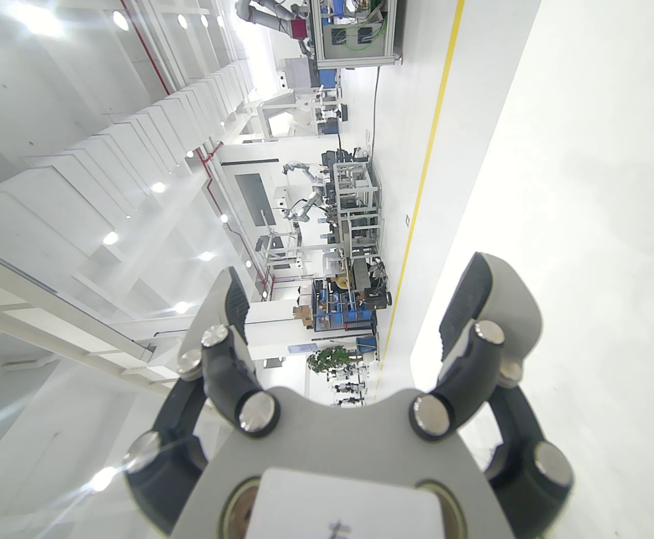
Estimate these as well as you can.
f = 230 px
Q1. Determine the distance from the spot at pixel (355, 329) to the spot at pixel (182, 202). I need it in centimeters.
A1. Around 501.0 centimeters.

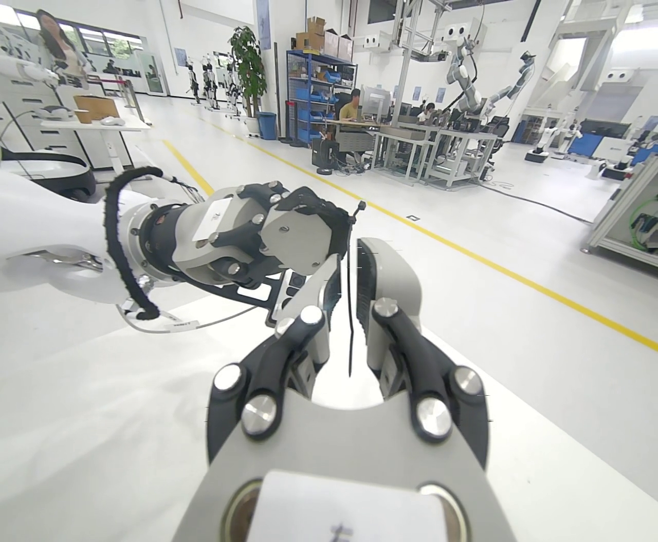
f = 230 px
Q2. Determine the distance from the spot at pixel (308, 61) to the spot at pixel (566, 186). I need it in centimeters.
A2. Around 544.2 centimeters.

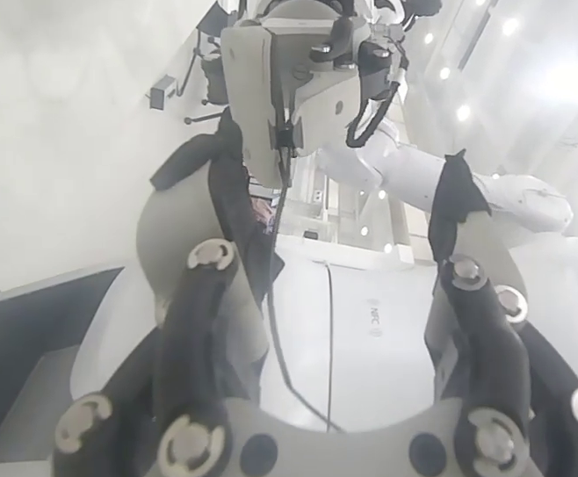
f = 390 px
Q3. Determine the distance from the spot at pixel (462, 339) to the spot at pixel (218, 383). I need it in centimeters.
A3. Around 4.7 centimeters.

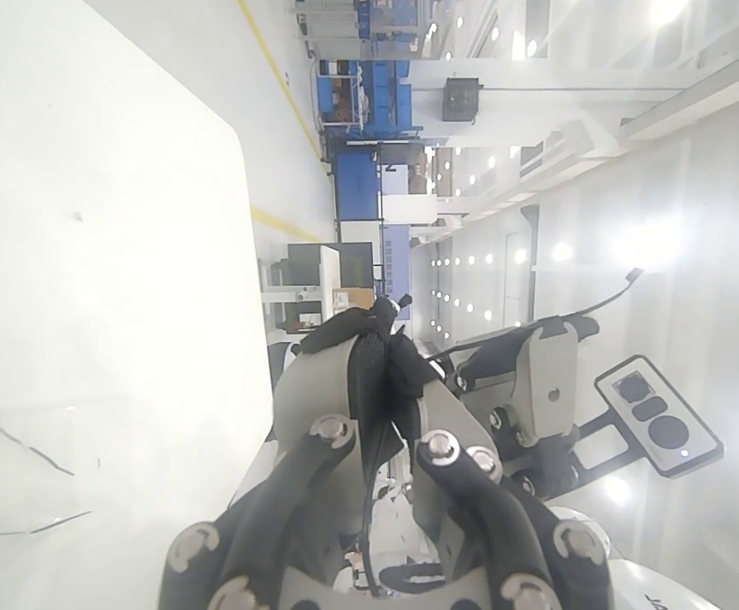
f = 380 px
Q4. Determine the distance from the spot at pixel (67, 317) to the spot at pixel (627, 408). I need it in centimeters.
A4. Around 41.1 centimeters.

